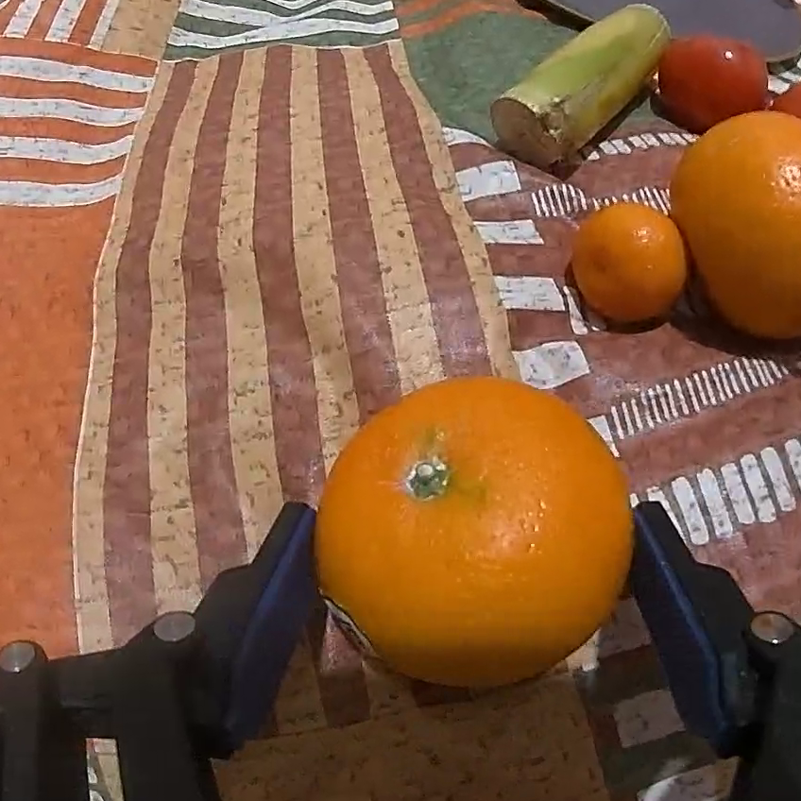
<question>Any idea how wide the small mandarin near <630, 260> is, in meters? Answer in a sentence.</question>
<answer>The small mandarin near <630, 260> has a width of 0.034m.</answer>
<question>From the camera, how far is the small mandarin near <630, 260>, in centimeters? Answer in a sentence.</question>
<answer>The small mandarin near <630, 260> sits 15.0cm from the camera.</answer>
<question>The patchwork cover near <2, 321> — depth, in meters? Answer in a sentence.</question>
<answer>Seen from the camera, the patchwork cover near <2, 321> lies at a depth of 0.141m.</answer>
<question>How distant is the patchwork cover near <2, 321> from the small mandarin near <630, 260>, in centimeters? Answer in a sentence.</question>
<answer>The straight-line distance between the small mandarin near <630, 260> and the patchwork cover near <2, 321> is 19.5cm.</answer>
